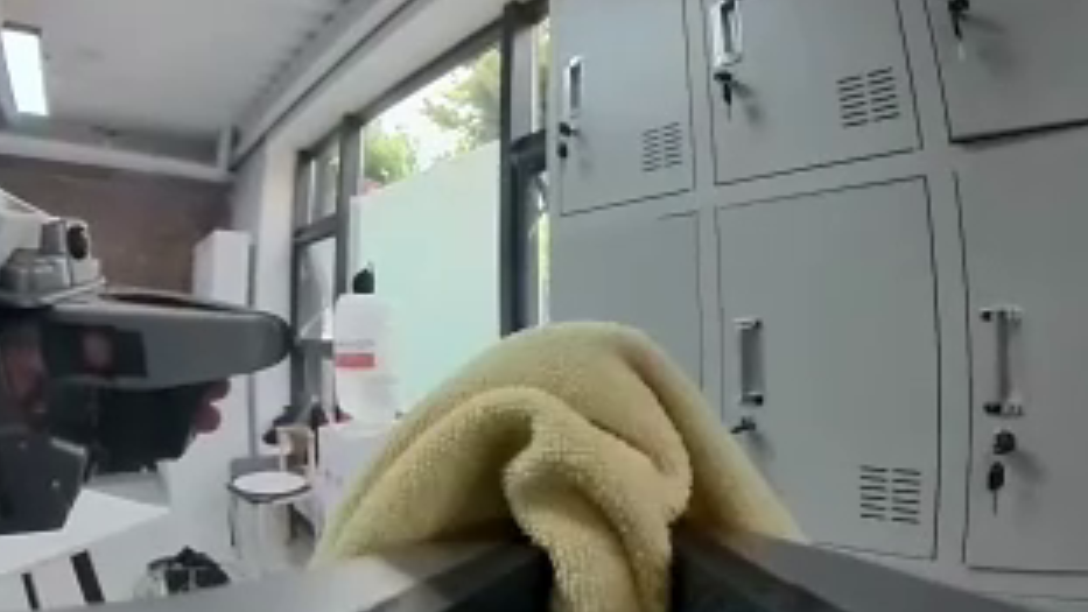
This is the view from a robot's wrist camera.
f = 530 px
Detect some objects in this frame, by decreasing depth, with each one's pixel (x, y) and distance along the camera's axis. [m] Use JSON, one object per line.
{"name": "white stool", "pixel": [264, 501], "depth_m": 2.135}
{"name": "white bottle", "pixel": [362, 323], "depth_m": 1.861}
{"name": "gray metal locker", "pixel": [634, 267], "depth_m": 0.772}
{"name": "gray metal locker", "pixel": [830, 347], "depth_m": 0.582}

